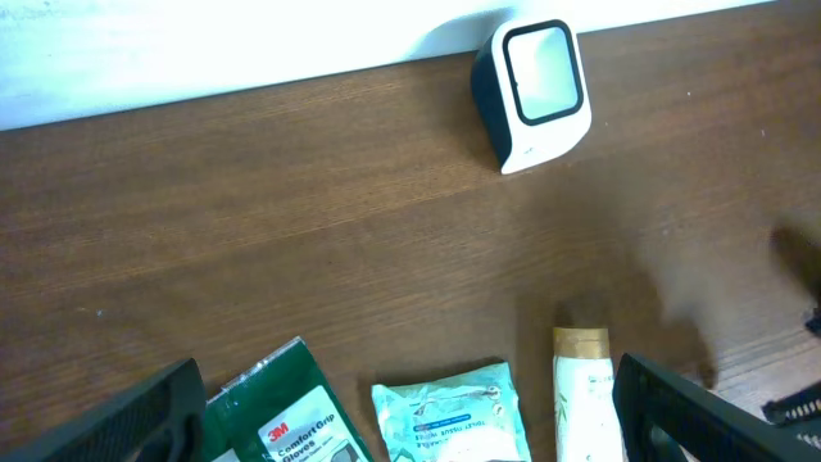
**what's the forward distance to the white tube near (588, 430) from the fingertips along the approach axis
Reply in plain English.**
6.8 inches in the pointing direction.

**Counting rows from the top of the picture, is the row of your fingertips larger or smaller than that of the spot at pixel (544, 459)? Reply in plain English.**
The row number is smaller for the fingertips.

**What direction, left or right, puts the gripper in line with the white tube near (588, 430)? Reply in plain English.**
Confirmed: right.

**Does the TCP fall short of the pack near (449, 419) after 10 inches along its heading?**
No

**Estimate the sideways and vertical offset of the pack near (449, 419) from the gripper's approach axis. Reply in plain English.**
You'd move 1.2 inches to the right and 8.5 inches down.

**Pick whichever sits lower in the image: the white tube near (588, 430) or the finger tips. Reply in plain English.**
In the image, the white tube near (588, 430) appears lower than the finger tips.

